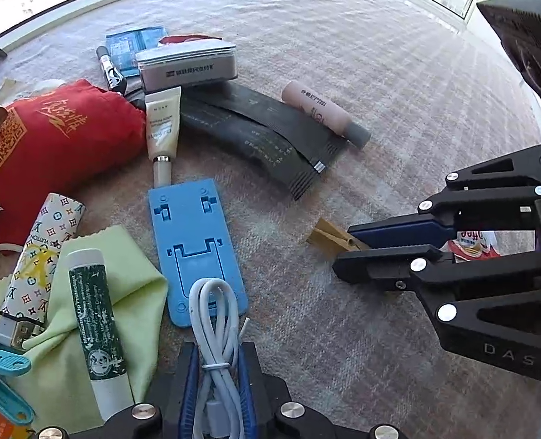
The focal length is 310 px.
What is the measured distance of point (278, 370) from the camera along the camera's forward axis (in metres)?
0.12

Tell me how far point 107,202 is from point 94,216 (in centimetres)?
1.1

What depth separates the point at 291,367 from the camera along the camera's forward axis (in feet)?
0.42

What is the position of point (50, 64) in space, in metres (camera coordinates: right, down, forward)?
(-0.223, -0.184, 0.238)

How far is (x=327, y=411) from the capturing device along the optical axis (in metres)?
0.12

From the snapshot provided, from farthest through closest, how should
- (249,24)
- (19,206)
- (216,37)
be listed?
(249,24)
(216,37)
(19,206)

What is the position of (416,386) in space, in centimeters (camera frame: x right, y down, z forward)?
(8.1, 8.2, 13.2)

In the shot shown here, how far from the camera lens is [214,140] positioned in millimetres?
172

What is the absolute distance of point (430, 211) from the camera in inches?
5.33

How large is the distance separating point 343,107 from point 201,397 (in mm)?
236

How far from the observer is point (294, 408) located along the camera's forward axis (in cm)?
7.4

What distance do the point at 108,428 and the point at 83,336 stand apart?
0.05 m

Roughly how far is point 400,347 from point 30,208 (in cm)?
21.1

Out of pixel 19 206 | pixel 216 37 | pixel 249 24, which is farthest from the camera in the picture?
pixel 249 24

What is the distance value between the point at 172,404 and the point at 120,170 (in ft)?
0.46

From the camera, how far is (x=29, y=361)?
76 millimetres

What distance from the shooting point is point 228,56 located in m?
0.19

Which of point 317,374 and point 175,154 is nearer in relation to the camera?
point 317,374

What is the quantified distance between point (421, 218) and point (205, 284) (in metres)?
0.10

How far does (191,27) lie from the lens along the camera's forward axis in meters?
0.30

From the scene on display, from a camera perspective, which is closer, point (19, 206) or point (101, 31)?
point (19, 206)

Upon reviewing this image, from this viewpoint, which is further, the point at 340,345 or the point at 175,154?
the point at 175,154

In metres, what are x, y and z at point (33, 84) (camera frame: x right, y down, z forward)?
(-0.201, -0.135, 0.195)
